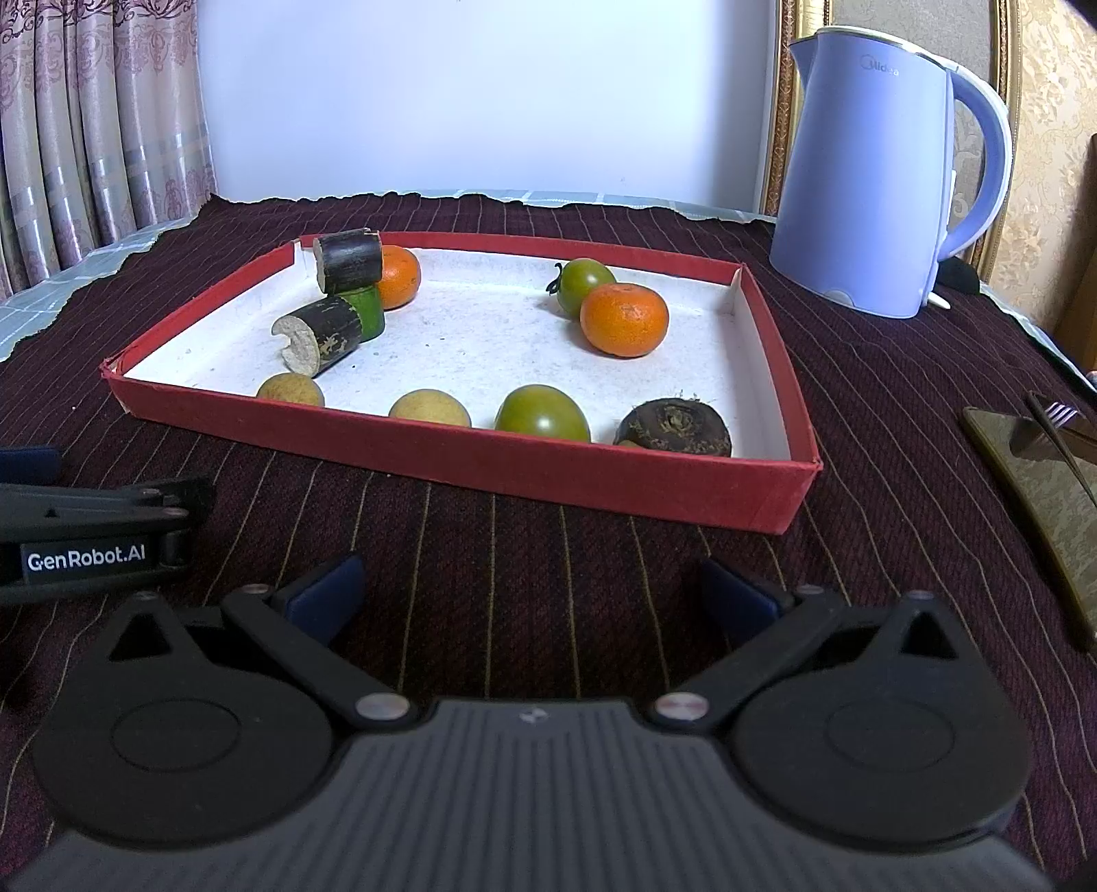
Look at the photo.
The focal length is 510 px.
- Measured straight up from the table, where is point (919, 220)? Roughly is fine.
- Relative to the table, the height of point (919, 220) is 3 inches.
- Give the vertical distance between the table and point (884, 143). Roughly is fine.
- Point (884, 143) is 5 inches above the table.
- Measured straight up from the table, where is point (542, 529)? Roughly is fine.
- Relative to the table, the height of point (542, 529) is 0 inches.
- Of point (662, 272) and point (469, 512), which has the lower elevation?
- The one that's lower is point (469, 512).
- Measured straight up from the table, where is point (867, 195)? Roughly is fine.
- Measured up from the table, point (867, 195) is at 3 inches.
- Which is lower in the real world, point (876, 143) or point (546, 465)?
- The one that's lower is point (546, 465).
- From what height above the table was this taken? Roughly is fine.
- The lens's height over the table is 5 inches.
